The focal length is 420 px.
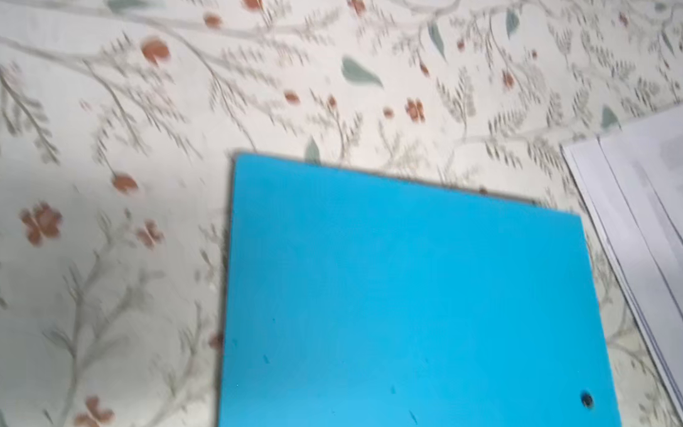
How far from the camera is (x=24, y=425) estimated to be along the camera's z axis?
13.9 cm

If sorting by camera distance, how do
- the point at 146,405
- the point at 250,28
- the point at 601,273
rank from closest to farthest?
the point at 146,405, the point at 250,28, the point at 601,273

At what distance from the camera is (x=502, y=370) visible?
0.249m

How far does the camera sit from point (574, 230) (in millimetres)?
308

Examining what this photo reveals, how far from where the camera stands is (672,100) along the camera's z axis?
1.622 feet

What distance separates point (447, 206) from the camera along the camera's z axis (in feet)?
0.880

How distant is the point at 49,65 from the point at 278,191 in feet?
0.413

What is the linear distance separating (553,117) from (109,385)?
1.219ft

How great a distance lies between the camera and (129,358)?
0.165 metres

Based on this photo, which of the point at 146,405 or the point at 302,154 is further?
the point at 302,154

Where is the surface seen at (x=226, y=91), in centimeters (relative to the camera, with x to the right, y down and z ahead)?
(-6.6, -6.4, 23.3)

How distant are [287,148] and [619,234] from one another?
28.2 centimetres

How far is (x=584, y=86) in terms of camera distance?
0.421 metres

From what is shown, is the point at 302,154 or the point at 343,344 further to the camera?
the point at 302,154

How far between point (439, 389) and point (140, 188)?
0.179 m

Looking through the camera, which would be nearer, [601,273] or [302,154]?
[302,154]

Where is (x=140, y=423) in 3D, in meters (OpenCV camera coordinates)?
(-0.084, 0.082, 0.160)

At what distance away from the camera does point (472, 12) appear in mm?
373

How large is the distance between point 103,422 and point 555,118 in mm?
381

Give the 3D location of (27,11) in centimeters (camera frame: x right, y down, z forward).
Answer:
(-15.4, -9.3, 18.8)

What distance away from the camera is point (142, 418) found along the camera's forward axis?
0.161 m

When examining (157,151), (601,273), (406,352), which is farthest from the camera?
(601,273)

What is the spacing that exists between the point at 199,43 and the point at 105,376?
17.1 cm
